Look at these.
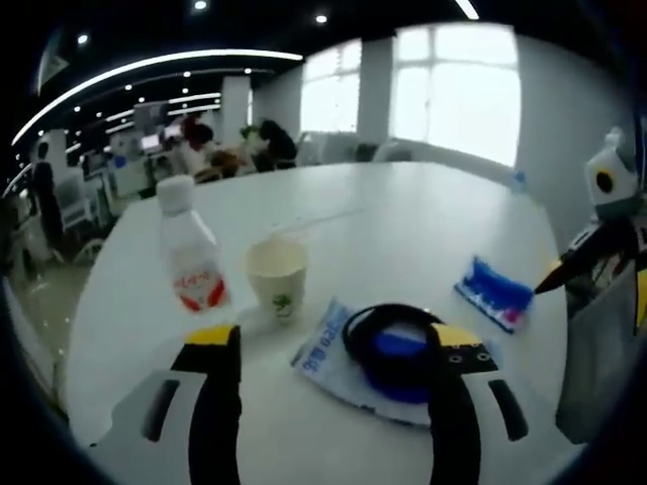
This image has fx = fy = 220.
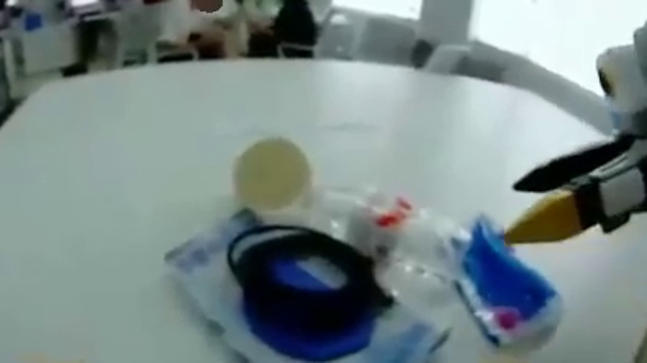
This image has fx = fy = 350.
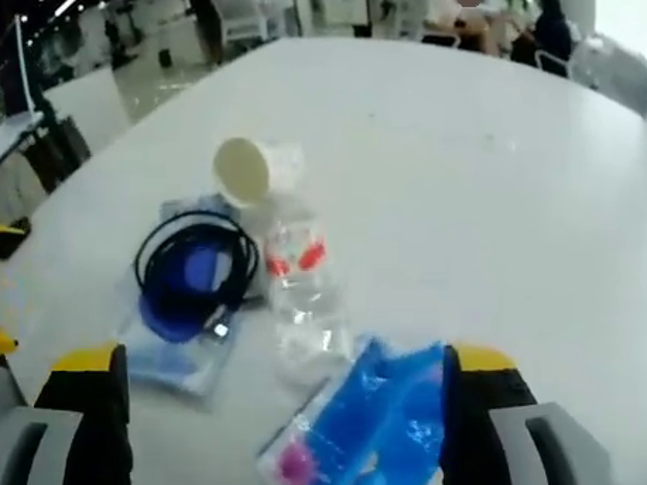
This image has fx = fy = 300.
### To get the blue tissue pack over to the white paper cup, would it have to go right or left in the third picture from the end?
left

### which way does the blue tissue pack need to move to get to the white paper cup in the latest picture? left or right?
left

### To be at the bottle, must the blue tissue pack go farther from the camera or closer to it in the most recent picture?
farther

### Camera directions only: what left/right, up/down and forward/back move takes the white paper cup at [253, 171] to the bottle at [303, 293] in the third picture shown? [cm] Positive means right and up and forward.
[4, -9, -8]

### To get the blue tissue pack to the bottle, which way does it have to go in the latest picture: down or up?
up

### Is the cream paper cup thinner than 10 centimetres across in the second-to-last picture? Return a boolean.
true

